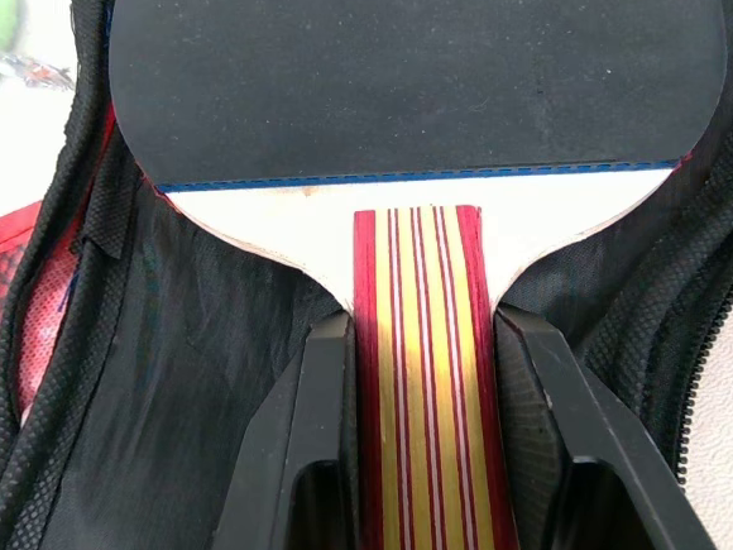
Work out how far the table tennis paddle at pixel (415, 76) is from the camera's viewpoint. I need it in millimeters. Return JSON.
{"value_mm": 113}
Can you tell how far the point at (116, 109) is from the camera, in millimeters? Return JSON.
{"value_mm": 114}
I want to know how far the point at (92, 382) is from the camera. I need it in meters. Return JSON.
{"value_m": 0.114}
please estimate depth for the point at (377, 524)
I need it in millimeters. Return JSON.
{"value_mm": 75}
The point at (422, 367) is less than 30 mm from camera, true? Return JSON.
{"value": false}
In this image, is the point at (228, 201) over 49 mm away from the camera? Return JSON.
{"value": true}
